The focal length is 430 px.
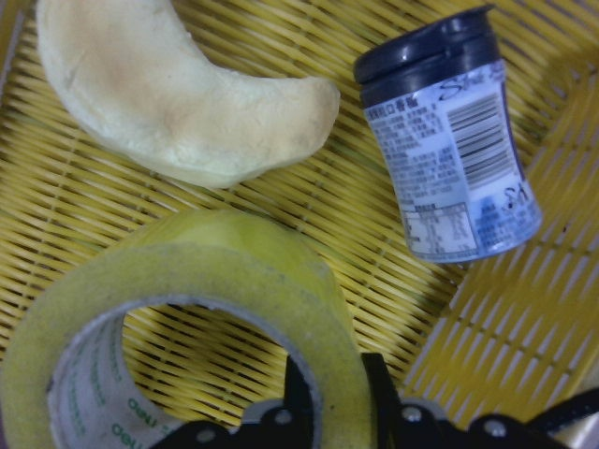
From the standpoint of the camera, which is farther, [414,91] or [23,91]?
[23,91]

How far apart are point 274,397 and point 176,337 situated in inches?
2.20

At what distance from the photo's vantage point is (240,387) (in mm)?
210

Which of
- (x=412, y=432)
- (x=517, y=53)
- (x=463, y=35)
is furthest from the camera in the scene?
(x=517, y=53)

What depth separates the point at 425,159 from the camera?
14.4cm

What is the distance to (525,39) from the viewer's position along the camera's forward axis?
17.2 cm

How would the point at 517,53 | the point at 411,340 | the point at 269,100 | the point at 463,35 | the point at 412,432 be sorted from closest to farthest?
the point at 412,432 < the point at 463,35 < the point at 269,100 < the point at 517,53 < the point at 411,340

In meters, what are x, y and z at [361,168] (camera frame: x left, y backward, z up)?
(-0.026, -0.187, 0.025)

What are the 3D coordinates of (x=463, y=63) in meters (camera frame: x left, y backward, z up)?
(-0.050, -0.132, 0.050)

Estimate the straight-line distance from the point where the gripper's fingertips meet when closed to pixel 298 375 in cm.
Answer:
2.6

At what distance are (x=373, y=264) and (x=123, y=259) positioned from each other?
0.116 meters

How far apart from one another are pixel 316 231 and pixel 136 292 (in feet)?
0.307

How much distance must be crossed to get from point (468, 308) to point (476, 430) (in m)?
0.093

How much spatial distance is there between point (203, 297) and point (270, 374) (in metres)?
0.108

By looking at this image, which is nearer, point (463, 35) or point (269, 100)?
point (463, 35)

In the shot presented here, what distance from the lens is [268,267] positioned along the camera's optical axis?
0.115 meters

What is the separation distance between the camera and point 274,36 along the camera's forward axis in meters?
0.173

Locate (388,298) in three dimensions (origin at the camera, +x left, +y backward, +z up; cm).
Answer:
(-4.1, -20.2, -3.4)

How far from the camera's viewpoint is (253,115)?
0.151 metres

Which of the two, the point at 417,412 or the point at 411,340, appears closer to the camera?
the point at 417,412

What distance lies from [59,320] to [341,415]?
8.2cm

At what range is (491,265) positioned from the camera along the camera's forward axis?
0.619ft

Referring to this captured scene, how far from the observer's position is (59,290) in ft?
0.383

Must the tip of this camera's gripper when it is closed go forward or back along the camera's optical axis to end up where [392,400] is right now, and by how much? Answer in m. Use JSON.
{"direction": "back", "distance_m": 0.037}

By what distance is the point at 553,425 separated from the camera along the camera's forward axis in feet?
0.457

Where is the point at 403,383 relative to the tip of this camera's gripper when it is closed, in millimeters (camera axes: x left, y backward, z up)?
(-38, -50, -18)

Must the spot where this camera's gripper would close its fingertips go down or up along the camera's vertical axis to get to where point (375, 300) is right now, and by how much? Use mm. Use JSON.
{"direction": "up", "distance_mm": 23}
